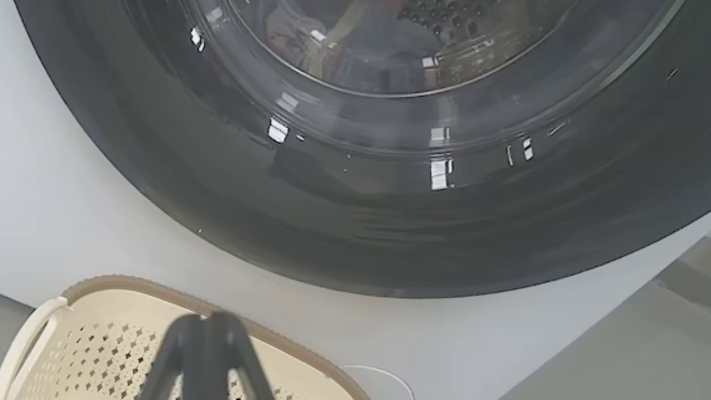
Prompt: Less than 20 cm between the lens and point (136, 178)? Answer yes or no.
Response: no

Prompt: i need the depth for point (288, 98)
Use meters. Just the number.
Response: 0.39

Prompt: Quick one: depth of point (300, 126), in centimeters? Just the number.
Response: 39

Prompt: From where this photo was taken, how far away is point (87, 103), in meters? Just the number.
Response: 0.36

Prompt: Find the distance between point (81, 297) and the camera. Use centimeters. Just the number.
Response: 42

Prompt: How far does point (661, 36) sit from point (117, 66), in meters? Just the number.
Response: 0.30

